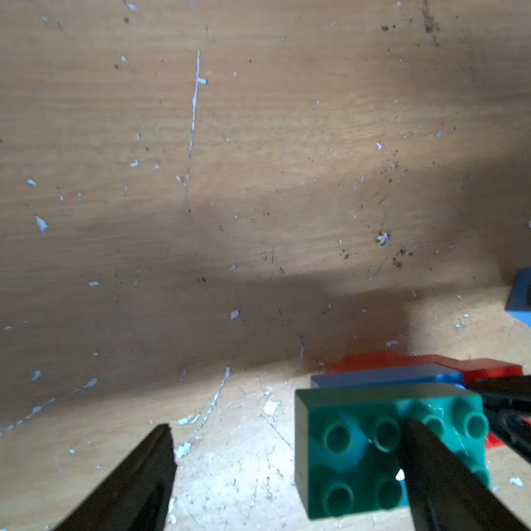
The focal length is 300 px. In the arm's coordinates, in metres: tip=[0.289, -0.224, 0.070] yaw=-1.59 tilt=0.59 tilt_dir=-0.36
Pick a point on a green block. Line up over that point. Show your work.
Green block: pixel (347, 421)
Where the gripper would land: (280, 436)
Gap right in the picture ≈ 0.015 m
Gap up in the picture ≈ 0.009 m
Picture right, in the arm's axes = (cos(yaw), sin(yaw)) = (cos(-1.59), sin(-1.59)) = (-0.019, -1.000)
Picture up, in the arm's axes = (-sin(yaw), cos(yaw)) = (1.000, -0.019)
Move = gap right × picture right + gap up × picture up = 0.015 × (-0.019, -1.000) + 0.009 × (1.000, -0.019) = (0.009, -0.015) m
New position = tip + move = (0.289, -0.224) + (0.009, -0.015) = (0.298, -0.239) m
Distance to move = √(0.009² + (-0.015)²) = 0.017 m
Already lined up (within 0.02 m)? 0.017 < 0.02, so yes
